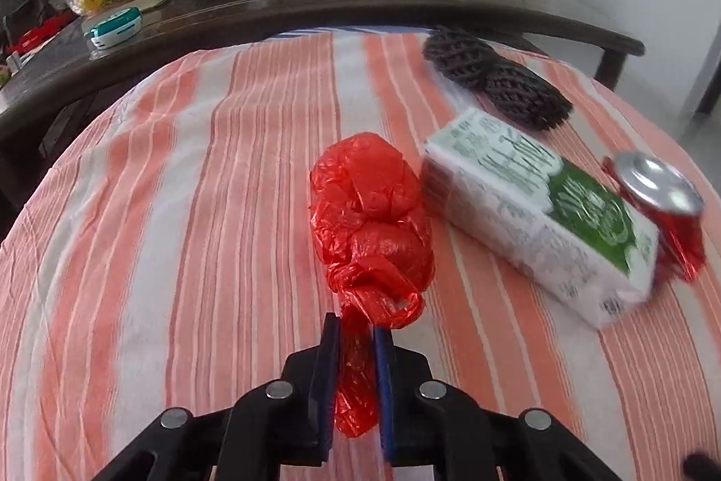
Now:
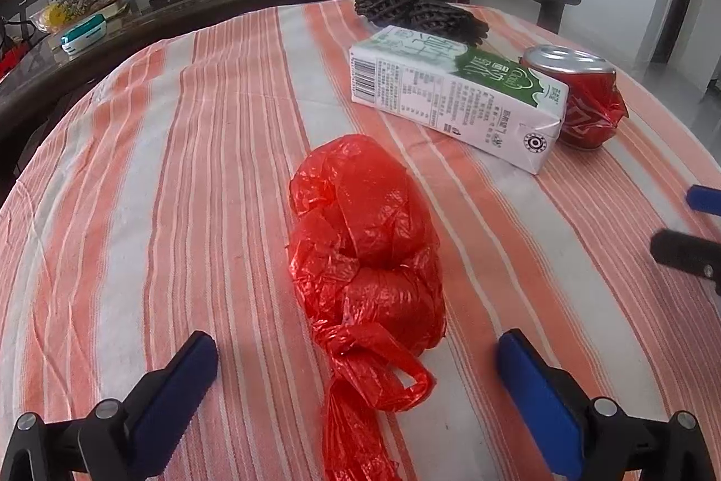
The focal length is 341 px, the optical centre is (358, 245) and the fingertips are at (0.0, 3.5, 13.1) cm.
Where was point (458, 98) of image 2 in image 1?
[546, 243]
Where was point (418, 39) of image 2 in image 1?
[506, 138]
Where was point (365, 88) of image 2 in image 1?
[436, 194]
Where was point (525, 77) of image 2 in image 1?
[619, 219]
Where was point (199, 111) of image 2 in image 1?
[230, 174]
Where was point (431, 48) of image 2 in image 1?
[522, 156]
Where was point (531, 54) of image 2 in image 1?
[622, 169]
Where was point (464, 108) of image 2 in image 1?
[548, 254]
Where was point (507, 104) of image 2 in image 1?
[598, 267]
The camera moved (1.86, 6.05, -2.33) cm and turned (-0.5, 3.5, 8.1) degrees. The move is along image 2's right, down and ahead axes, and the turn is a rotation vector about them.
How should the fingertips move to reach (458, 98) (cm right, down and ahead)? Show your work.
Match in image 1: (546, 243)
Lens distortion: too large to triangulate
Estimated depth ≈ 15.3 cm
Right of the camera ≈ 5.0 cm
Down from the camera ≈ -7.3 cm
Offset = (right, down, depth) - fingertips = (5.0, -7.3, 15.3) - (0.0, 3.5, 13.1) = (5.0, -10.8, 2.2) cm
Would closing now pinch that exact spot? no
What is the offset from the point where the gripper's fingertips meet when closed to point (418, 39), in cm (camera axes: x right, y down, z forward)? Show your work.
Match in image 1: (506, 138)
Lens distortion: too large to triangulate
Estimated depth ≈ 17.4 cm
Right of the camera ≈ 3.6 cm
Down from the camera ≈ -12.2 cm
Offset = (right, down, depth) - fingertips = (3.6, -12.2, 17.4) - (0.0, 3.5, 13.1) = (3.6, -15.7, 4.3) cm
Would closing now pinch that exact spot? no
